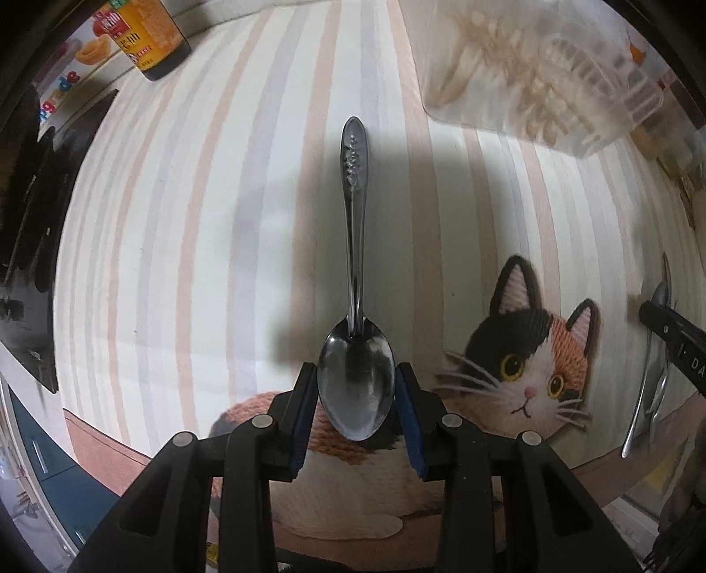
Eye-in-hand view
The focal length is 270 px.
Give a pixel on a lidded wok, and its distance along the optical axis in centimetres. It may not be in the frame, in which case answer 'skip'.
skip

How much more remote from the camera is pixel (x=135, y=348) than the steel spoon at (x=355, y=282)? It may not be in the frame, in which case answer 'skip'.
about 2.3 cm

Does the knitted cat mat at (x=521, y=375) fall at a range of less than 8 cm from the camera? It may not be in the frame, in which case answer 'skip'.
no

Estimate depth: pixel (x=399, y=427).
about 13.1 cm

